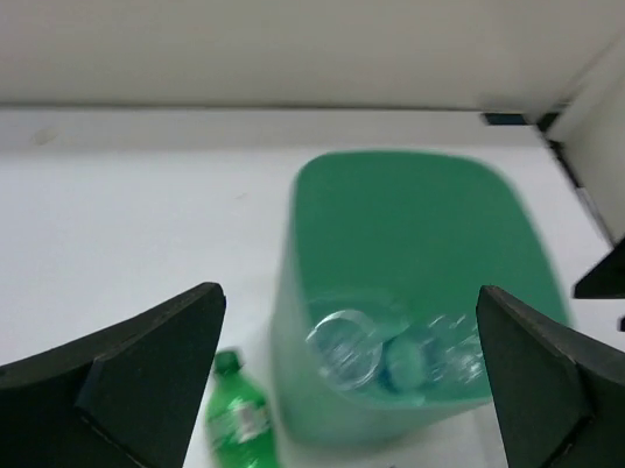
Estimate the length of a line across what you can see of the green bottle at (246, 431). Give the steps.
Real size ≈ 5.7 cm
Opposite edges: (211, 440), (271, 426)
Size in the image = √((271 − 211)² + (440 − 426)²) = 62 px
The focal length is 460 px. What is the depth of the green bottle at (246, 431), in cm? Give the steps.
Distance from the camera = focal length × real size / size in the image = 460 × 5.7 / 62 = 42.3 cm
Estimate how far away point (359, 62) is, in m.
0.696
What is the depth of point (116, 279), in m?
0.521
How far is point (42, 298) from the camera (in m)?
0.489
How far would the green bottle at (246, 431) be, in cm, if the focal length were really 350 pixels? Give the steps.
Distance from the camera = focal length × real size / size in the image = 350 × 5.7 / 62 = 32.2 cm
